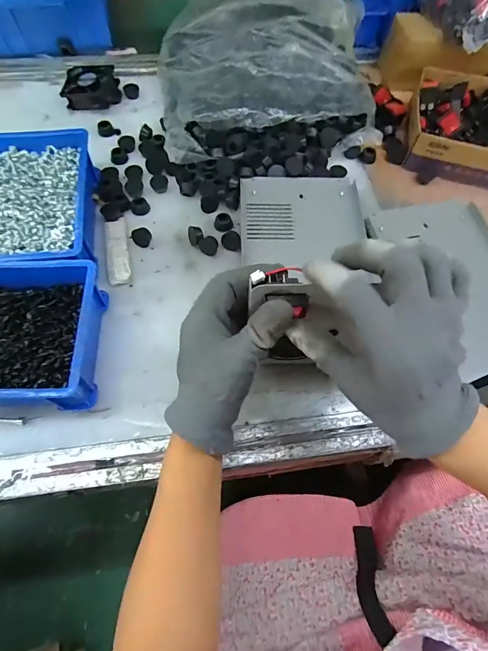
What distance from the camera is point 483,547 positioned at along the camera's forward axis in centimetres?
42.5

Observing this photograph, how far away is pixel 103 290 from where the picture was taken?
1.470ft

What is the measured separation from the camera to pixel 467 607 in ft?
1.28

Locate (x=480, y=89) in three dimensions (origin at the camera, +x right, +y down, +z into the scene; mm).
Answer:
(351, -349, 559)

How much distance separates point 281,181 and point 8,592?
1.20m

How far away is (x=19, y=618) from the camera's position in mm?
946

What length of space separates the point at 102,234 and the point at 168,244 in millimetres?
84

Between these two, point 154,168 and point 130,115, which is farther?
point 130,115

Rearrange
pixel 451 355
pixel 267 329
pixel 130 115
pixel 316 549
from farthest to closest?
pixel 130 115 > pixel 316 549 > pixel 267 329 > pixel 451 355

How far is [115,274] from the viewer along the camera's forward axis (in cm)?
45.3

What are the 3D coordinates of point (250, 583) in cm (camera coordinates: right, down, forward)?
(0.8, 30.4, 43.1)

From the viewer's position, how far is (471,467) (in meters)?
0.24

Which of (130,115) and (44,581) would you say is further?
(44,581)

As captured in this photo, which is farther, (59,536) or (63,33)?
(59,536)

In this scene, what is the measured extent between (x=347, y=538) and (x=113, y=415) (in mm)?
336

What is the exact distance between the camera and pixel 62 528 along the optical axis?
1.05m

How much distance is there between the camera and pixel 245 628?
1.323 ft

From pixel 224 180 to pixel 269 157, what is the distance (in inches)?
2.80

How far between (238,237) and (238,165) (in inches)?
4.47

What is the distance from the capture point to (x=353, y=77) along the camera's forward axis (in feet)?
1.79

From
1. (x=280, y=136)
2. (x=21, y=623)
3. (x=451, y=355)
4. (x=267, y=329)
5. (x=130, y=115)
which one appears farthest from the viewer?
(x=21, y=623)

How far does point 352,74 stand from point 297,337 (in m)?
0.49

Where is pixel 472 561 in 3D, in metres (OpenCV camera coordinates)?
(0.269, 0.277, 0.429)
